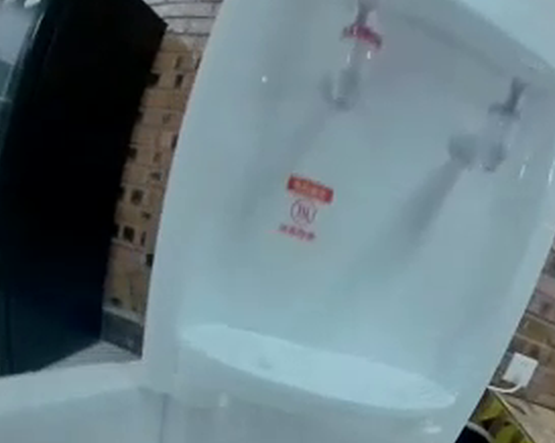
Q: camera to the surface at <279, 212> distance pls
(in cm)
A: That's 22.1 centimeters.
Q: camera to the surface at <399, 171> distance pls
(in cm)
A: That's 21.3 centimeters.
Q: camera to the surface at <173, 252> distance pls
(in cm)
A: That's 20.2 centimeters.
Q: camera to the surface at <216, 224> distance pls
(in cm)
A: That's 21.0 centimeters.
